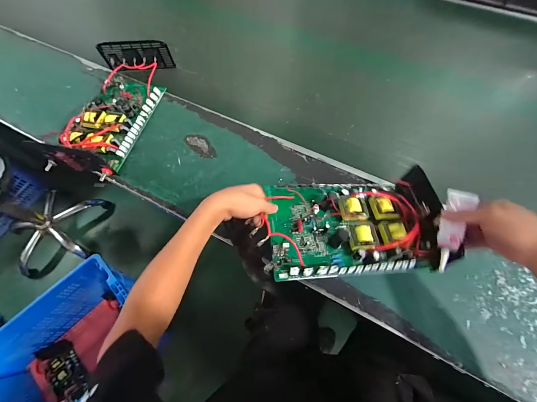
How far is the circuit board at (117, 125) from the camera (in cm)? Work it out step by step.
Edges: (165, 88), (115, 173)
Actual size ≈ 26.2 cm
Size in pixels = √((165 − 115)² + (173 − 88)²) = 99 px
Focal length ≈ 250 px
Distance from the camera = focal length × actual size / size in pixels = 250 × 26.2 / 99 = 66.2 cm
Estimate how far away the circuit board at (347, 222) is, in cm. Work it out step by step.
Edges: (268, 263), (464, 252)
Actual size ≈ 35.7 cm
Size in pixels = √((464 − 268)² + (263 − 252)²) = 196 px
Distance from the camera = focal length × actual size / size in pixels = 250 × 35.7 / 196 = 45.5 cm
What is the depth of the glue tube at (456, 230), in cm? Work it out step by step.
Edges: (464, 191), (443, 271)
Actual size ≈ 12.9 cm
Size in pixels = √((464 − 443)² + (271 − 191)²) = 83 px
Distance from the camera = focal length × actual size / size in pixels = 250 × 12.9 / 83 = 38.9 cm
